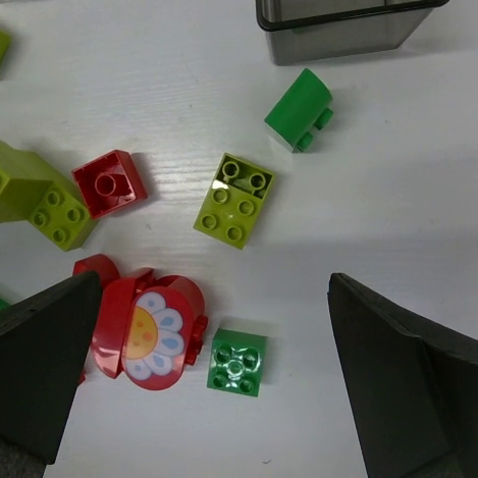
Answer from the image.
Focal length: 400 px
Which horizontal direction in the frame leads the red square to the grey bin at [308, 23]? right
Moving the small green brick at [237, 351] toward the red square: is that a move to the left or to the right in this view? left
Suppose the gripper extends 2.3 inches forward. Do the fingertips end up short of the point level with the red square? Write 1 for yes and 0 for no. 1
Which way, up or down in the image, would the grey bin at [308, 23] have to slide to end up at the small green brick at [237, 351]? down
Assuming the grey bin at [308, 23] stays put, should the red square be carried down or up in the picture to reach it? up
